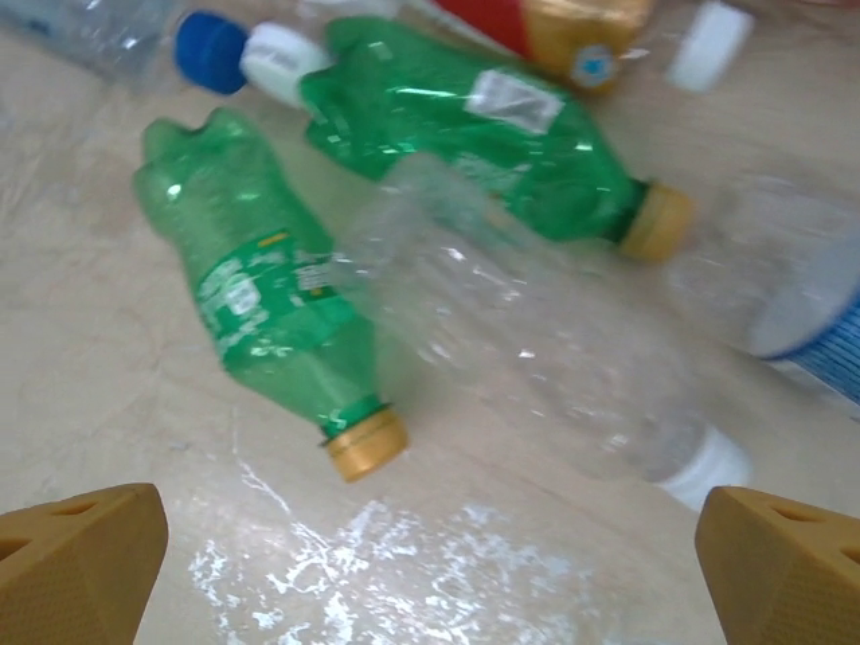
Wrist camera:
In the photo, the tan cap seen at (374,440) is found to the left of the gripper.
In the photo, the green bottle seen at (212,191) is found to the left of the gripper.
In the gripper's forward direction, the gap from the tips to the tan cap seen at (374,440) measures 8 cm.
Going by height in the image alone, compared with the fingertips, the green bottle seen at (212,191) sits higher.
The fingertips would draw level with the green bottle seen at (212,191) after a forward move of 13 cm.
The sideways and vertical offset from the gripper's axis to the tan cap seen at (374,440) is 2 cm left and 5 cm down.
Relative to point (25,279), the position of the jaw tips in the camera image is lower.
